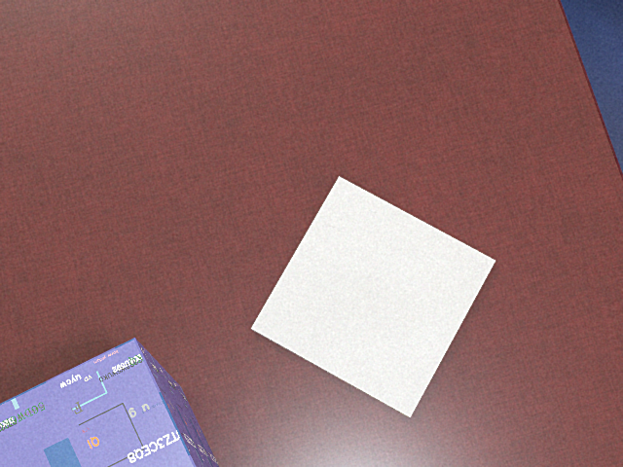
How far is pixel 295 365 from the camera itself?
687 millimetres

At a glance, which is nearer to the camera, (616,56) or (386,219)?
(386,219)

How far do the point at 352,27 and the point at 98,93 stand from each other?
0.143 meters

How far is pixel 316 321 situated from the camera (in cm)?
68.7

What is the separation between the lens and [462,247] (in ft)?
2.280

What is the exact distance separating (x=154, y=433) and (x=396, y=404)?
194mm

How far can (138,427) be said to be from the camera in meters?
0.514

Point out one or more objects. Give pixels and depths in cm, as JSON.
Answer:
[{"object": "tile", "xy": [374, 296], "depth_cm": 69.0}]

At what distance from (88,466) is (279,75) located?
0.284m

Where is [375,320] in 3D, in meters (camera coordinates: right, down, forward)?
(0.033, 0.045, 0.687)

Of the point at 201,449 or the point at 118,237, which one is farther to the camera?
the point at 118,237

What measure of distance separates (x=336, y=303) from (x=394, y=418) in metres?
0.067

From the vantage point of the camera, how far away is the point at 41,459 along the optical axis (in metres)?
0.512

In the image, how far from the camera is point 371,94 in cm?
72.0

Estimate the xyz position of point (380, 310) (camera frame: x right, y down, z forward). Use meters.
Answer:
(0.036, 0.040, 0.688)

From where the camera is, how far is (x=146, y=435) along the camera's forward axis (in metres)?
0.514

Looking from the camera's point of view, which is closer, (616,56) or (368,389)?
(368,389)

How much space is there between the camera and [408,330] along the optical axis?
2.248 ft
